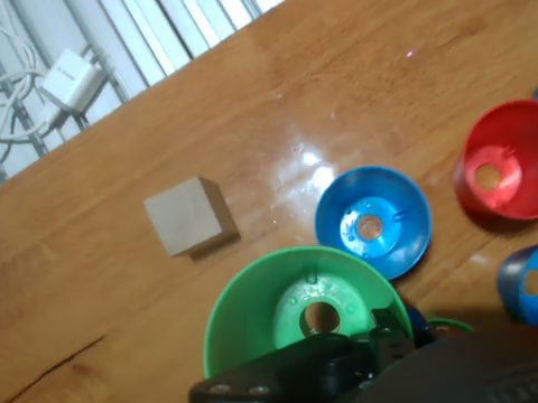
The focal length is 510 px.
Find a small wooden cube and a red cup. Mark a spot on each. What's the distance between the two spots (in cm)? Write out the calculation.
Small wooden cube: at (189, 216), depth ≈ 38.7 cm
Red cup: at (526, 138), depth ≈ 37.9 cm
Gap in the image plane ≈ 25.9 cm
Depth gap = 38.7 - 37.9 = 0.8 cm
Distance = √(gap in the image plane² + depth gap²) = √(25.9² + 0.8²) = 25.9 cm
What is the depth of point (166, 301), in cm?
43.8
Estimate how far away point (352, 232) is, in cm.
42.3
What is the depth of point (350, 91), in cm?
43.2
